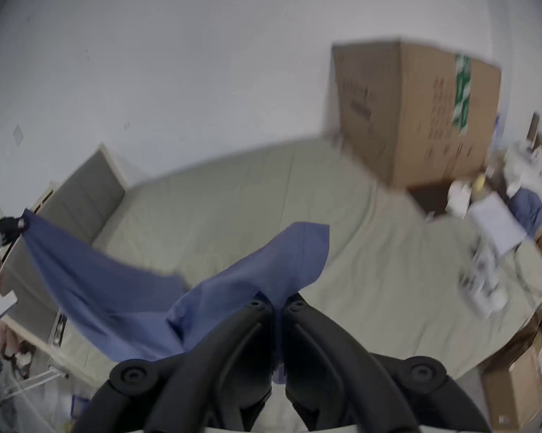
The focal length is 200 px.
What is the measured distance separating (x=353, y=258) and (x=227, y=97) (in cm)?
97.3

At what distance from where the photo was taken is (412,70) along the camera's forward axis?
1.165 ft

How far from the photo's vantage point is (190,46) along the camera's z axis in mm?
722

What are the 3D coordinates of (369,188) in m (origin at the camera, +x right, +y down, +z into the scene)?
(0.358, -0.099, 0.673)

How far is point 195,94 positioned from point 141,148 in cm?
50.5

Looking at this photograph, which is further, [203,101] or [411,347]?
[203,101]

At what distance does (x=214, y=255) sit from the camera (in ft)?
1.982

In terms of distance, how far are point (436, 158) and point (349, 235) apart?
1.445ft

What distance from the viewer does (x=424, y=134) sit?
0.481 meters

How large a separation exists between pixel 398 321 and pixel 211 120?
46.58 inches

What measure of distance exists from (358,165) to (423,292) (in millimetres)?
590

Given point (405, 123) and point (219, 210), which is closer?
point (405, 123)

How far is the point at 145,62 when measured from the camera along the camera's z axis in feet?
2.398

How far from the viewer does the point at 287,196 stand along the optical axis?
74.0 cm

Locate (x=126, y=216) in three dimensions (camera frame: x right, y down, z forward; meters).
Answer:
(-0.795, 0.009, 0.930)

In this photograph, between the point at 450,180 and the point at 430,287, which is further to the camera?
the point at 450,180

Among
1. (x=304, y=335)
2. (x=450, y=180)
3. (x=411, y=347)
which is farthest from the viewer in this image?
(x=450, y=180)

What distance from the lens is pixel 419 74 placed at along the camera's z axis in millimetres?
359

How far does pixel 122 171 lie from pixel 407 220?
163.5 cm

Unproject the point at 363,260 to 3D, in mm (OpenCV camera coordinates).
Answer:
(241, 115, 483)

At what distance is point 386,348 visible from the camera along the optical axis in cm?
31.6

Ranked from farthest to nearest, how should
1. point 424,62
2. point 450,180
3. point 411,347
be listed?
point 450,180 > point 424,62 > point 411,347

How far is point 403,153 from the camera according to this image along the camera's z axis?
1.754ft
